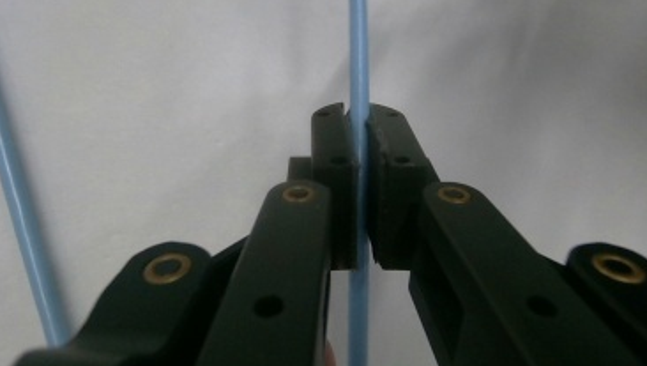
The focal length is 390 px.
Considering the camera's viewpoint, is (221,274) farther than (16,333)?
No

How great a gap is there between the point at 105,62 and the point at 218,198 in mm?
52

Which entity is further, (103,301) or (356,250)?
(356,250)

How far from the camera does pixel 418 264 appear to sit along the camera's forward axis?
83mm

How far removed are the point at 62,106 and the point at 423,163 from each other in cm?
9.9

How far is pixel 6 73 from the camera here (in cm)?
10.6

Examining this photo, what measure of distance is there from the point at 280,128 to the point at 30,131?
0.222ft

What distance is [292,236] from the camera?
0.219 ft

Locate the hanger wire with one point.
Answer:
(359, 52)

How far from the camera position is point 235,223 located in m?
0.11

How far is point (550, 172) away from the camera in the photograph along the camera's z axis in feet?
0.47

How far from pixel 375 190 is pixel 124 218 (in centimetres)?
6.9

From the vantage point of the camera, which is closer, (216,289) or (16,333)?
(216,289)

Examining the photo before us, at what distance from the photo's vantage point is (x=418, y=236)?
0.275 ft

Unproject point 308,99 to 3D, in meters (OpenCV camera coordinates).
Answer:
(-0.005, -0.027, 0.125)

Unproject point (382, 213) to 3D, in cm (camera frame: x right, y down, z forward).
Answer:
(1.3, 0.7, 8.5)

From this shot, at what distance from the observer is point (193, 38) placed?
121 mm

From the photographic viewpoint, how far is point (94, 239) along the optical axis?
103 millimetres
